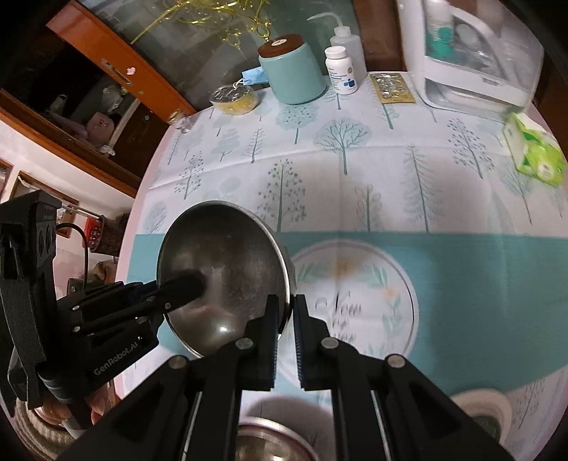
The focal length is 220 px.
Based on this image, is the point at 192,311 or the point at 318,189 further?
the point at 318,189

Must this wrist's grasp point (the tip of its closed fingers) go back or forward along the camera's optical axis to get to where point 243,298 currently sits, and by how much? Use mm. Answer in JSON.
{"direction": "forward", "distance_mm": 27}

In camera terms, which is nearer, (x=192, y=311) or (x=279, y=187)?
(x=192, y=311)

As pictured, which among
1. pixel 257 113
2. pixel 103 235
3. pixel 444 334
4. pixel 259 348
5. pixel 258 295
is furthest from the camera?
pixel 103 235

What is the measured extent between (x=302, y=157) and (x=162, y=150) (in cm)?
46.8

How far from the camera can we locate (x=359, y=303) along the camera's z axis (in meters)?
0.246

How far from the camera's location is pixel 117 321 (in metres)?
0.096

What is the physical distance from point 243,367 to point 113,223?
1.564m

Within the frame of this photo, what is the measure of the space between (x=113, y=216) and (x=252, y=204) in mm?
1554

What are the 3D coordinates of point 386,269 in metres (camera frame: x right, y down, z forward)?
(0.124, 0.031, 0.245)

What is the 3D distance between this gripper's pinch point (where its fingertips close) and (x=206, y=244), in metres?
0.076

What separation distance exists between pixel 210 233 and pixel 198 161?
1.190ft

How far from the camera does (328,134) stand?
1.081 ft

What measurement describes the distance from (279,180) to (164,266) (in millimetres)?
238

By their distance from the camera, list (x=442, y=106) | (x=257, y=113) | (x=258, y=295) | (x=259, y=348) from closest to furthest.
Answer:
(x=259, y=348), (x=258, y=295), (x=442, y=106), (x=257, y=113)

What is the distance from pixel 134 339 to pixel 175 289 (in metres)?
0.057

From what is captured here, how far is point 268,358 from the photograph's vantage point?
7.3 centimetres

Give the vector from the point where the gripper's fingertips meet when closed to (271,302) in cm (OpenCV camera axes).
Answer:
(-0.8, -0.6, -2.0)

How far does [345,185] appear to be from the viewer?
29.4 cm

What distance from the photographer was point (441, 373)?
17.8 cm

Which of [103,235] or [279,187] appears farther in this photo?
[103,235]

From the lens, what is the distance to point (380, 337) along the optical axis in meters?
0.224

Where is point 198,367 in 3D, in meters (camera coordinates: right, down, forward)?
(-0.032, 0.046, 0.067)

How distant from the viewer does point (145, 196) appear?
19.52 inches

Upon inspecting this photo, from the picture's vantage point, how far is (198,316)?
0.158m

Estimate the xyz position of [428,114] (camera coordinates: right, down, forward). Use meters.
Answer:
(0.255, -0.232, 0.270)

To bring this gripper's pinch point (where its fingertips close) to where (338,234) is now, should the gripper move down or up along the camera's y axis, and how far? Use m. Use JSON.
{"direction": "up", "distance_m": 0.050}
